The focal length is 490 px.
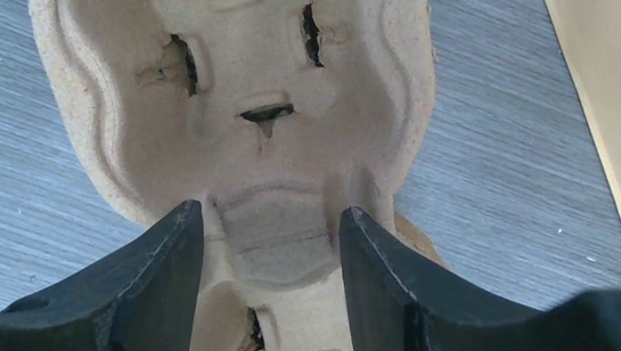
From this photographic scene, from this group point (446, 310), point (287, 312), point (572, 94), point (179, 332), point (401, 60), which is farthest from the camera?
point (572, 94)

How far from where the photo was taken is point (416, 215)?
23.5 cm

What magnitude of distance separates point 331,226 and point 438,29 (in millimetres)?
113

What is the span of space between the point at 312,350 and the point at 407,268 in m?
0.122

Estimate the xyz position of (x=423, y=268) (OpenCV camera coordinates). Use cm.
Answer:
(2.1, 1.7, 9.5)

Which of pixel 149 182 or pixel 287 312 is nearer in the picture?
pixel 149 182

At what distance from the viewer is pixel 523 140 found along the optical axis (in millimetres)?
228

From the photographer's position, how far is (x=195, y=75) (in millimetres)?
161

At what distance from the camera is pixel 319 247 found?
15.1 cm

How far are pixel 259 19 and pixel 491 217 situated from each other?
14.7 cm

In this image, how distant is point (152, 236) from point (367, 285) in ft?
0.162

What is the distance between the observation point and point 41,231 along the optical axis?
22.7cm

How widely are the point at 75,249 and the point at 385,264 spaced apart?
185 mm

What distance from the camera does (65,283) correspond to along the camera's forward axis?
0.083 m

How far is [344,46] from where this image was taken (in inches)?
5.82

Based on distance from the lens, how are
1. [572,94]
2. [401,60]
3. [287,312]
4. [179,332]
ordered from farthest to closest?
[572,94] > [287,312] > [401,60] > [179,332]

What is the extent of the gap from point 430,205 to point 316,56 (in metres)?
0.107

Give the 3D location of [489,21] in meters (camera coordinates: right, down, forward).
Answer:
(0.077, -0.067, 0.215)

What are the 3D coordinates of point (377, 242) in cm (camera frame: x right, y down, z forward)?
(1.5, 1.5, 11.0)

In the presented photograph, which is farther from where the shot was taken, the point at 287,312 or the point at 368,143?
the point at 287,312

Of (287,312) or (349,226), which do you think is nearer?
(349,226)

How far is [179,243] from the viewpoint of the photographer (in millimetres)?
111

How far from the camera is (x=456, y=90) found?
22.1 cm
